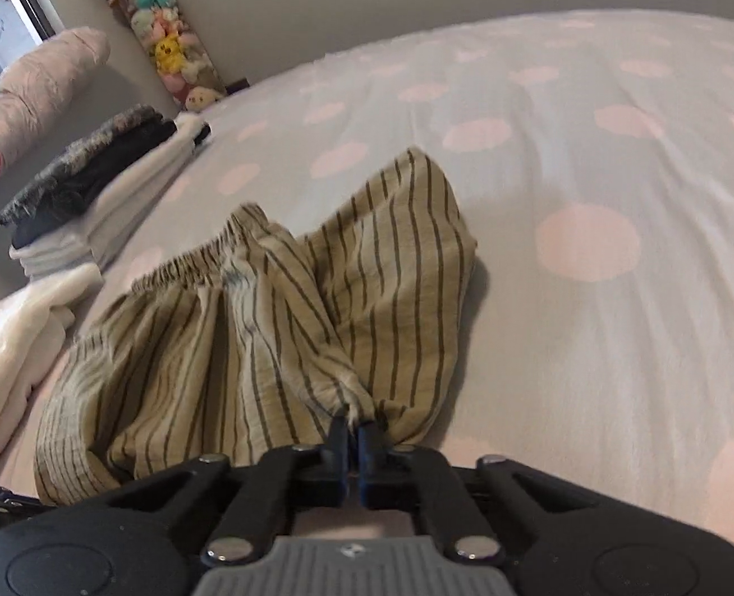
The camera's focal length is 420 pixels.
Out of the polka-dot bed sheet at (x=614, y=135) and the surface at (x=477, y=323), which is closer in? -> The surface at (x=477, y=323) sits closer.
